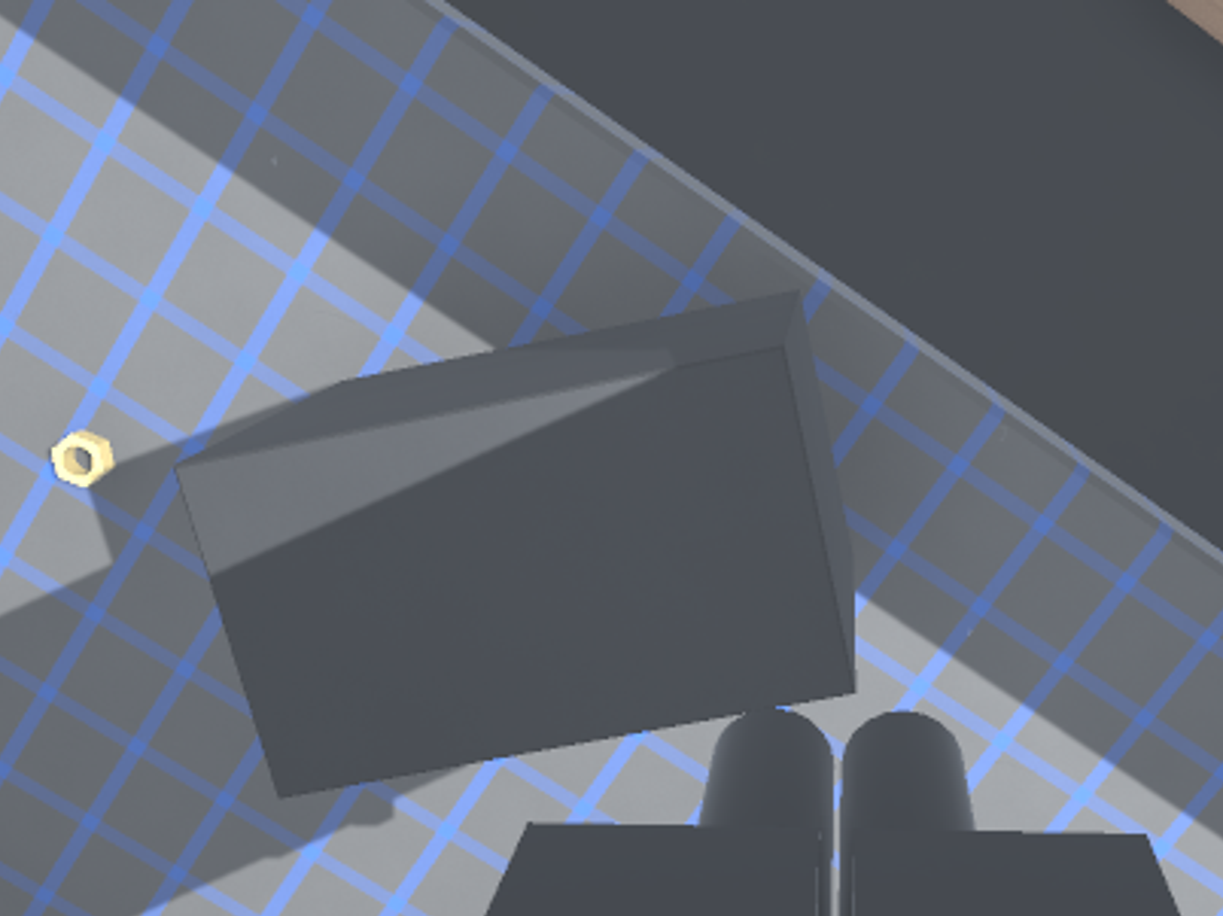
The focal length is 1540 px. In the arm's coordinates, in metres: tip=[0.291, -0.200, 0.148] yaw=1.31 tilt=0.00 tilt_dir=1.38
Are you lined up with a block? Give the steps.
Block: pixel (533, 549)
Going straight down, the gripper lands at: (841, 469)
Gap right in the image ≈ -0.047 m
Gap up in the image ≈ 0.005 m, ignoring height (the point only appears below the landing spot because of the viewpoint)
Image right, in the arm's axes = (cos(yaw), sin(yaw)) = (cos(1.31), sin(1.31)) = (0.258, 0.966)
Image up, in the arm's axes = (-sin(yaw), cos(yaw)) = (-0.966, 0.258)
Move = gap right * image right + gap up * image up = -0.047 * (0.258, 0.966) + 0.005 * (-0.966, 0.258) = (-0.017, -0.044) m
Target = tip + move = (0.291, -0.200) + (-0.017, -0.044) = (0.274, -0.244) m
Distance to move = sqrt((-0.017)^2 + (-0.044)^2) = 0.047 m
Lined up (within 0.02 m)? 0.047 >= 0.02, so no
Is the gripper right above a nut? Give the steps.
Nut: pixel (74, 467)
Going straight down, the gripper lands at: (841, 469)
Gap right in the image ≈ -0.157 m
Gap up in the image ≈ -0.001 m
Image right, in the arm's axes = (cos(yaw), sin(yaw)) = (cos(1.31), sin(1.31)) = (0.258, 0.966)
Image up, in the arm's axes = (-sin(yaw), cos(yaw)) = (-0.966, 0.258)
Move = gap right * image right + gap up * image up = -0.157 * (0.258, 0.966) + (-0.001) * (-0.966, 0.258) = (-0.040, -0.152) m
Target = tip + move = (0.291, -0.200) + (-0.040, -0.152) = (0.251, -0.352) m
Distance to move = sqrt((-0.040)^2 + (-0.152)^2) = 0.157 m
Lined up (within 0.02 m)? 0.157 >= 0.02, so no
